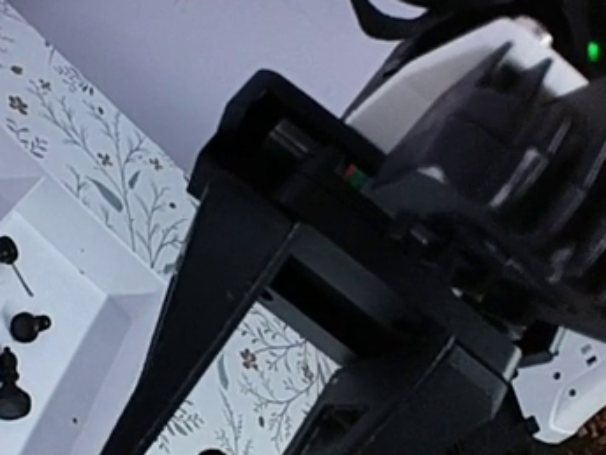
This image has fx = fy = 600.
(1) Answer this for the image: the point at (164,76) closer to the camera than the point at (118,283)? Yes or no?
Solution: No.
(2) What's the range from the camera to the point at (117,320)? Use millimetres. Just the number.
Solution: 342
(3) whats closer to the camera the point at (140,424) or the point at (2,348)
Solution: point at (140,424)
(4) What distance separates the point at (97,291) from the camera? Use millimetres. Just the number.
Solution: 343
(5) Can you tell how far the point at (436,371) is from the camera? Use millimetres. Just the number.
Solution: 129
(6) what's the real distance the point at (117,320) to the point at (436,371)
Use millimetres. Just the number.
Solution: 256
